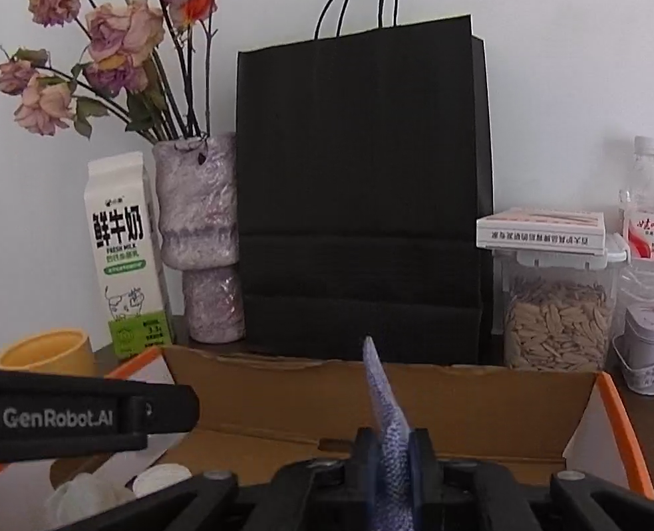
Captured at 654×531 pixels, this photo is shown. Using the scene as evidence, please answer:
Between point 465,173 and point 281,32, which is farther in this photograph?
point 281,32

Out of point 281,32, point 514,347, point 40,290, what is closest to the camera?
point 514,347

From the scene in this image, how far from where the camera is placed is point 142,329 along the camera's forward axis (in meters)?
0.554

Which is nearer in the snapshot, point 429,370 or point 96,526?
point 96,526

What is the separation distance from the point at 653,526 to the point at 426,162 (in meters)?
0.390

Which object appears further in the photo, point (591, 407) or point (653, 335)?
point (653, 335)

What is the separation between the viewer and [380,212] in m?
0.454

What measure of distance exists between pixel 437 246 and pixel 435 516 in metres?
0.365

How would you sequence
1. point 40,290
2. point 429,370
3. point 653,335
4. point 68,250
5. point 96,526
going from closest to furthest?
1. point 96,526
2. point 429,370
3. point 653,335
4. point 68,250
5. point 40,290

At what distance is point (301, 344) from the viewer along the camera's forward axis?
522 mm

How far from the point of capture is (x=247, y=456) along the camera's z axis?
338mm

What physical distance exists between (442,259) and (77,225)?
66.6 centimetres

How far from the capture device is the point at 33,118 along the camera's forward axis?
0.468m

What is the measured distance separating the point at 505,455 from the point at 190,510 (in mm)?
280

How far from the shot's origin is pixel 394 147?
1.432ft

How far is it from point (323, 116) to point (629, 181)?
31.4 centimetres

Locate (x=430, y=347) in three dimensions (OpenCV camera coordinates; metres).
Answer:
(0.097, 0.077, 0.457)

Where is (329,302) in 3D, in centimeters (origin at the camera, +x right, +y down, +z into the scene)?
(0.3, 3.7, 49.7)

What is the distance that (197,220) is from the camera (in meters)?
0.531

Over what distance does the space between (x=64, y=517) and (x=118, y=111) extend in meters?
0.474

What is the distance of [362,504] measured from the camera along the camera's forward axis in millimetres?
86

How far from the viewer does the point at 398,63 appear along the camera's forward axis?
1.382ft

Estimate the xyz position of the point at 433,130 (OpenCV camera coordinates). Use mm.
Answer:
(90, -119, 414)
